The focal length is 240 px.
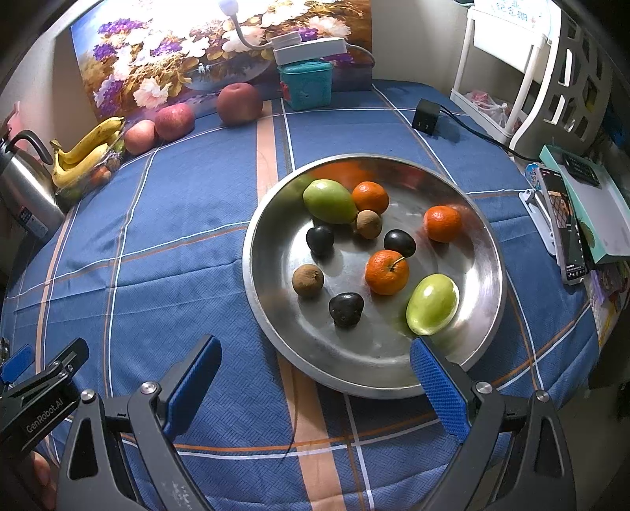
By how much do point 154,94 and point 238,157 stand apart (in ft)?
0.92

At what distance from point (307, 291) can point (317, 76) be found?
13.30 inches

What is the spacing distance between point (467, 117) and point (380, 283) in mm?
453

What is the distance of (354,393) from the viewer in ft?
0.45

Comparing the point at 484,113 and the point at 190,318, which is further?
the point at 484,113

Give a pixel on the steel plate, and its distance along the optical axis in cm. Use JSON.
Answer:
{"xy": [276, 315], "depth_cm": 17.6}

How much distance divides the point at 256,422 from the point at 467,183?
0.35m

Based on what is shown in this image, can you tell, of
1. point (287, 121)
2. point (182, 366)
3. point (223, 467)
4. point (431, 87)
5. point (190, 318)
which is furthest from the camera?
point (431, 87)

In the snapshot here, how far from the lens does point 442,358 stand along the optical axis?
0.277 feet

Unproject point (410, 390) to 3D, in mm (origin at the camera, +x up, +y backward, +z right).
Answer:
(-78, -135, 64)

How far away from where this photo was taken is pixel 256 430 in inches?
6.02

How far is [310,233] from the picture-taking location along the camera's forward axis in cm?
20.9

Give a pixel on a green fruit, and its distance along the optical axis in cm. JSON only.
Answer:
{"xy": [432, 304], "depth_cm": 15.9}

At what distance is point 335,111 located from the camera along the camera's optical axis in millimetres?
337

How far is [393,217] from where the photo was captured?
0.23 m

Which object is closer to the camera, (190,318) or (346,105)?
(190,318)

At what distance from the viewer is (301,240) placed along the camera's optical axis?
0.23 meters

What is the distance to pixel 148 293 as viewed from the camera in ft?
0.69

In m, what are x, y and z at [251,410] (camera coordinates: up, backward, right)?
(-0.109, -0.161, -0.049)
